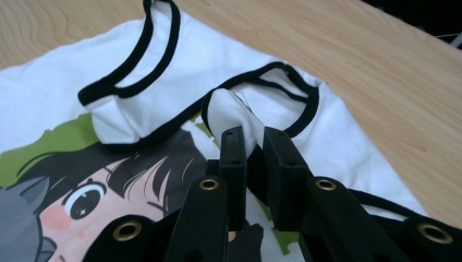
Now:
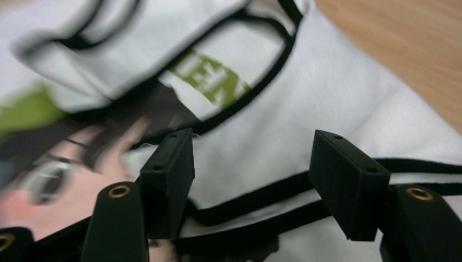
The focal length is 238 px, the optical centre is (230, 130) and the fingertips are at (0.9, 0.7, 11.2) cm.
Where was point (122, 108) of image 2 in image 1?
[149, 146]
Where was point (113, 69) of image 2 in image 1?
[146, 113]
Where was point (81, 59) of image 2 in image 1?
[121, 102]
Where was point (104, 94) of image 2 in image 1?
[136, 132]
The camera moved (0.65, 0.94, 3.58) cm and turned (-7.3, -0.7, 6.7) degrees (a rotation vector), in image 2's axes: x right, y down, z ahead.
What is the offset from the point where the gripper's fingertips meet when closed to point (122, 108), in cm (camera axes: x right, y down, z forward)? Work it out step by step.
Same point in image 1: (149, 146)
Lens distortion: small
Corrected for the turn = (149, 146) rotated by (7.3, 0.7, -6.7) degrees = (153, 125)
Shift in x = 153 - 122 = 31 px
Pixels from centre = 153 - 230 = -77 px
Depth = (focal length · move right - pixels from centre · move ahead) / shift = (238 · 0.65 - (-77) · 3.58) / 31 = (154.7 - (-275.66)) / 31 = 430.36 / 31 = 13.9 cm
Right of the camera = (x - centre x) · depth / focal length = (122 - 230) · 13.9 / 238 = -6.3 cm
Down from the camera = (y - centre y) · depth / focal length = (108 - 130) · 13.9 / 238 = -1.3 cm
From the fingertips = (right, down, depth) - fingertips = (-6.3, -1.3, 13.9) - (0.9, 0.7, 11.2) = (-7.2, -2.0, 2.7) cm
Would the fingertips close on that exact spot? no
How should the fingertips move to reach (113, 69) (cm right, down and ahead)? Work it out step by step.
Same point in image 1: (146, 113)
Lens distortion: small
Corrected for the turn = (146, 113) rotated by (7.3, 0.7, -6.7) degrees = (145, 92)
Shift in x = 145 - 113 = 32 px
Pixels from centre = 145 - 230 = -85 px
Depth = (focal length · move right - pixels from centre · move ahead) / shift = (238 · 0.65 - (-85) · 3.58) / 32 = (154.7 - (-304.3)) / 32 = 459 / 32 = 14.3 cm
Right of the camera = (x - centre x) · depth / focal length = (113 - 230) · 14.3 / 238 = -7.0 cm
Down from the camera = (y - centre y) · depth / focal length = (69 - 130) · 14.3 / 238 = -3.7 cm
From the fingertips = (right, down, depth) - fingertips = (-7.0, -3.7, 14.3) - (0.9, 0.7, 11.2) = (-7.9, -4.4, 3.1) cm
Would the fingertips close on that exact spot? no
